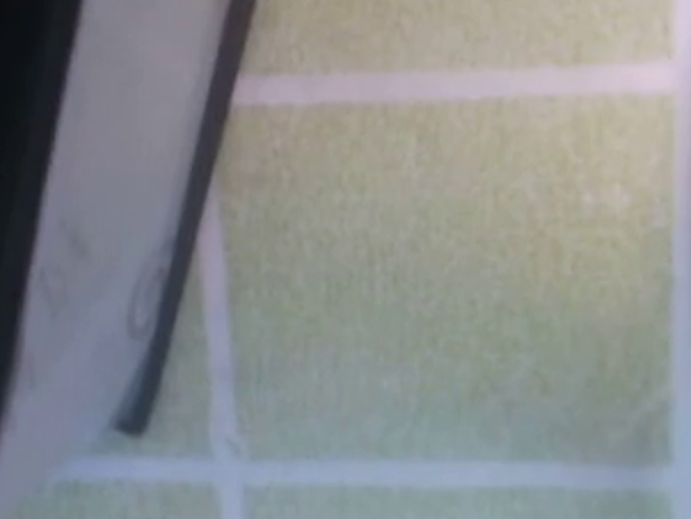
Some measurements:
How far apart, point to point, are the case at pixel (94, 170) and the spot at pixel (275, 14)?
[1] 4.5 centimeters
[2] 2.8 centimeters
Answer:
[2]
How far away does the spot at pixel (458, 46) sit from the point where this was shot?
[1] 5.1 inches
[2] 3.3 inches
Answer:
[1]
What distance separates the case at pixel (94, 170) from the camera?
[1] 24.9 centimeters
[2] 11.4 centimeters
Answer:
[2]
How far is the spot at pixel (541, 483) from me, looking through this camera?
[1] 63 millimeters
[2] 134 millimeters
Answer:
[2]
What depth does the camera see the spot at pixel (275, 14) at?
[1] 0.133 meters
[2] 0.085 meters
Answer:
[1]
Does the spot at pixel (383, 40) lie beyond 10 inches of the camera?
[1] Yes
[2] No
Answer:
[2]
